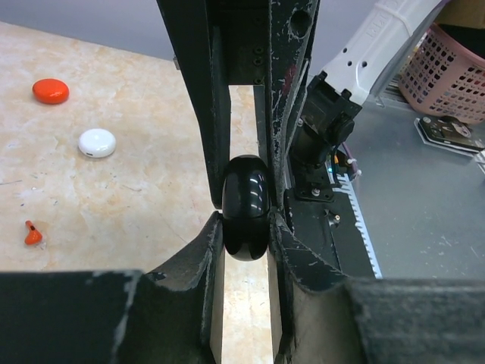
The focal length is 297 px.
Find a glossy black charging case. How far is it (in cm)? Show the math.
Pixel: (246, 207)
Endpoints: (245, 155), (245, 259)
Span in pixels = 259 − 155 = 104 px
Actual span ≈ 4.6 cm
Depth = focal length × actual span / span in pixels = 297 × 4.6 / 104 = 13.1 cm
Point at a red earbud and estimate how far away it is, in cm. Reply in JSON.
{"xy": [33, 233], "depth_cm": 31.9}
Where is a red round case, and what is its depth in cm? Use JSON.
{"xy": [50, 91], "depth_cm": 45.3}
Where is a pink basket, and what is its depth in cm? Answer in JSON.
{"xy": [447, 72], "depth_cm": 68.7}
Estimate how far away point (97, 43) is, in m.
0.63
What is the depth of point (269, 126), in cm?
12.5
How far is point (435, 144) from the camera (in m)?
0.69
